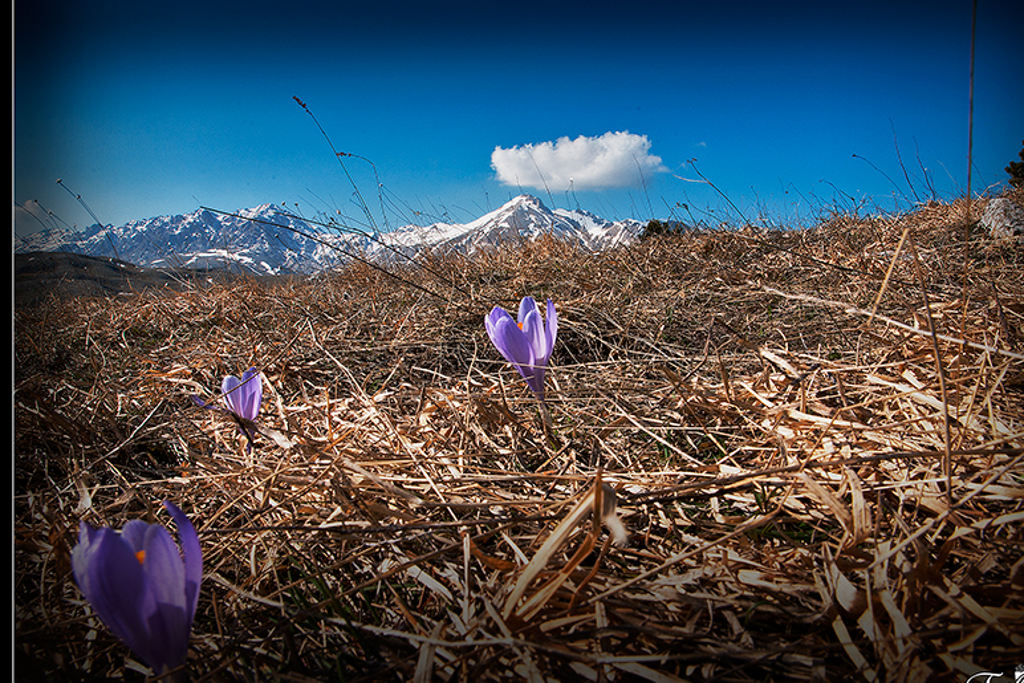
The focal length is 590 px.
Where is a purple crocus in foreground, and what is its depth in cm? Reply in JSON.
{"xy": [143, 585], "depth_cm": 16.3}
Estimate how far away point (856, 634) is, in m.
0.179
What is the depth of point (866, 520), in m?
0.206
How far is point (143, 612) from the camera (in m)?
0.164
